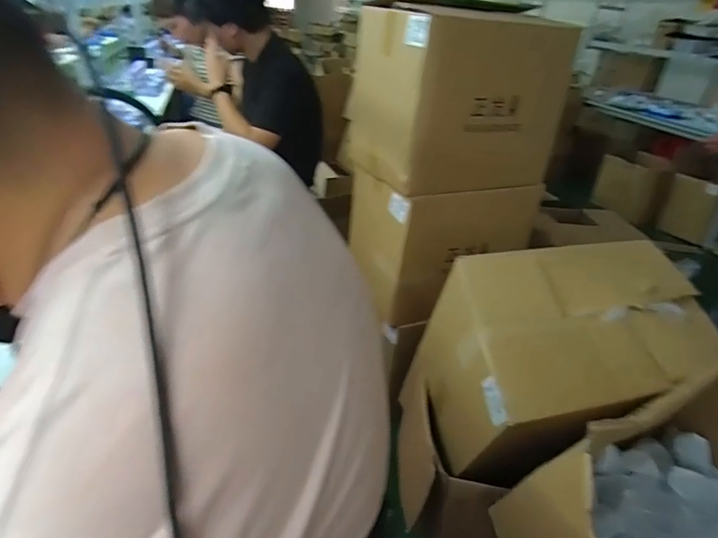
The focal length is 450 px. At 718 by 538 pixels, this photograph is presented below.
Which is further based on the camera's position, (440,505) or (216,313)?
(440,505)

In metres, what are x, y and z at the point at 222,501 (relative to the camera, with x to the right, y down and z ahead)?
(-0.070, 0.119, 0.237)

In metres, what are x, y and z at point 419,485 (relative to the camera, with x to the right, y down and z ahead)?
(0.138, 0.494, 1.047)

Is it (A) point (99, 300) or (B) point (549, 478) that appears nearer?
(A) point (99, 300)

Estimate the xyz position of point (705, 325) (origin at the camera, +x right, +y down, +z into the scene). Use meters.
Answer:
(0.687, 0.112, 0.894)

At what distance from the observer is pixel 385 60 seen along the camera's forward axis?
1.159 metres

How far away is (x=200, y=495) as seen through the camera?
0.230 m

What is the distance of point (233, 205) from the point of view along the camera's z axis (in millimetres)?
310

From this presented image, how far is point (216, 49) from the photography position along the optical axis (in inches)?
58.22

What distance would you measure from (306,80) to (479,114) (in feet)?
2.294

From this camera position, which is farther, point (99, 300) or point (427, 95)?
point (427, 95)

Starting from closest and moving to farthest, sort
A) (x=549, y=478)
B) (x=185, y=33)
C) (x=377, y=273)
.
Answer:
(x=549, y=478)
(x=377, y=273)
(x=185, y=33)

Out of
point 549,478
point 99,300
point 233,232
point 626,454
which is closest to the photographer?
point 99,300

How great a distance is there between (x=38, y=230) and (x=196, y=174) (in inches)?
3.78

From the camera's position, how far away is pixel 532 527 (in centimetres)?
68.8

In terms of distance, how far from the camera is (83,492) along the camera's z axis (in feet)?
0.677

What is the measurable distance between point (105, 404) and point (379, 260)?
1.162m

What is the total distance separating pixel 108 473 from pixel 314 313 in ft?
0.476

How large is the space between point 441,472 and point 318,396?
80.1 centimetres

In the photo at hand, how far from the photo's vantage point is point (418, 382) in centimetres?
128.4

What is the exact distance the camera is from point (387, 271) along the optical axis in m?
1.322

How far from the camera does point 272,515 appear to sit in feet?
0.845

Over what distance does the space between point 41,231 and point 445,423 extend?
1.027m
